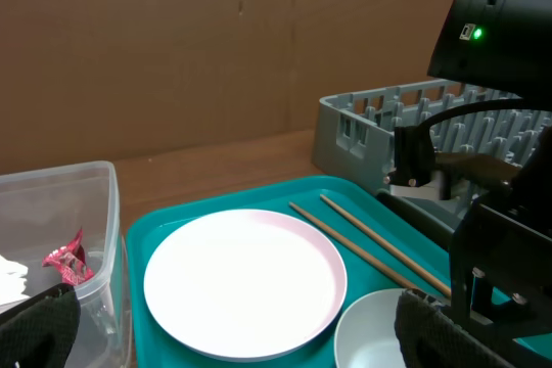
### Lateral offset, tool tip to the red wrapper?
Left: 14.6 cm

### Lateral offset, tool tip to the grey dish rack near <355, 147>?
Right: 15.7 cm

### Lateral offset, tool tip to the large white plate near <245, 275>?
Right: 0.7 cm

### What is the projected distance from the fingertips to the large white plate near <245, 275> along the approach direction?
18.1 cm

